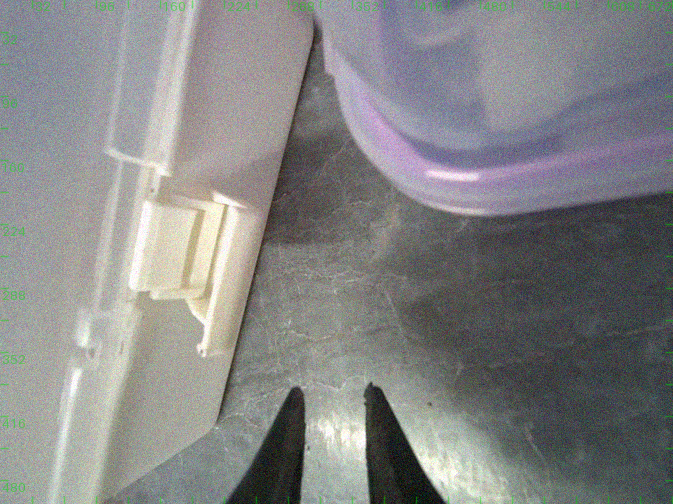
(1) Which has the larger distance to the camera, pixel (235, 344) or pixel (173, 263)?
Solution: pixel (235, 344)
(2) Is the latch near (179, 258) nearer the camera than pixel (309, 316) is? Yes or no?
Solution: yes
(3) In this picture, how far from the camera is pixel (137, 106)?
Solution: ~9.2 centimeters
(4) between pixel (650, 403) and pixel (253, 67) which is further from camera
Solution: pixel (253, 67)
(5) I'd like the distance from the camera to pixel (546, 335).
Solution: ~9.9 centimeters
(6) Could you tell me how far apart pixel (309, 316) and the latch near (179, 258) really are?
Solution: ~6.9 centimeters
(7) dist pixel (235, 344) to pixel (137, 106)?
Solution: ~12.6 centimeters
